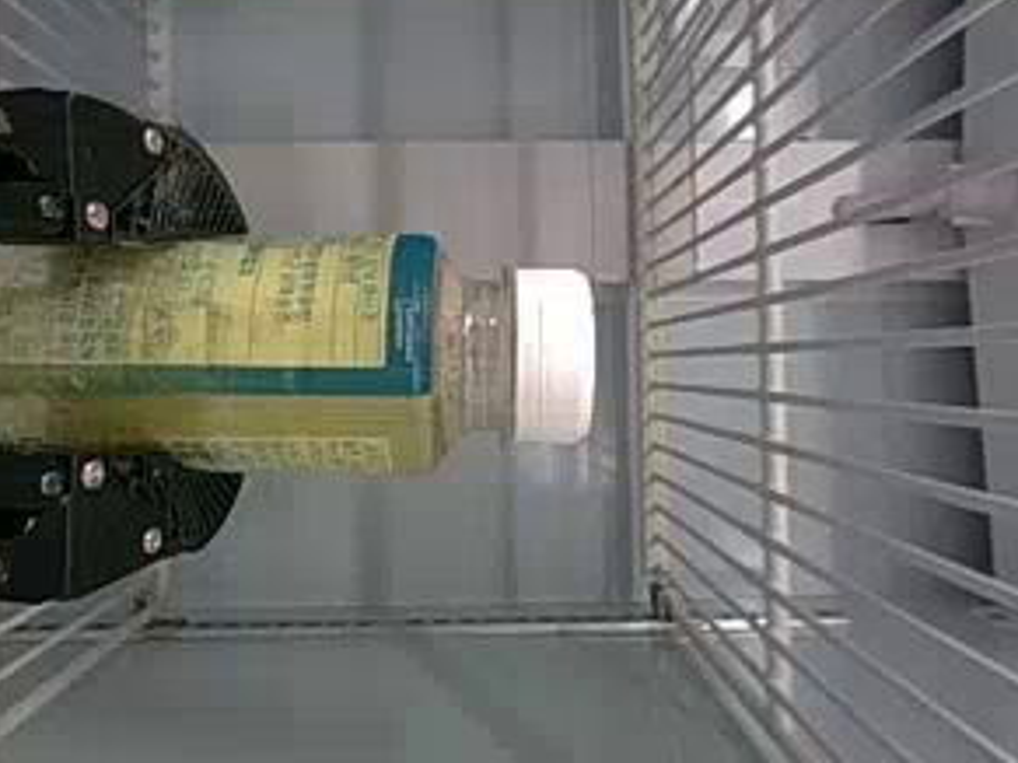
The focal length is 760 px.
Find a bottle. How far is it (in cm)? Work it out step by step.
Pixel: (313, 351)
Endpoints: (223, 243), (223, 467)
Span in pixels = 467 - 243 = 224 px
Actual span ≈ 4.8 cm
Depth = focal length × actual span / span in pixels = 760 × 4.8 / 224 = 16.3 cm
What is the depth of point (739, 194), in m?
0.43
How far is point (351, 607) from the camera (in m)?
0.45
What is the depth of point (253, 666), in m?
0.36
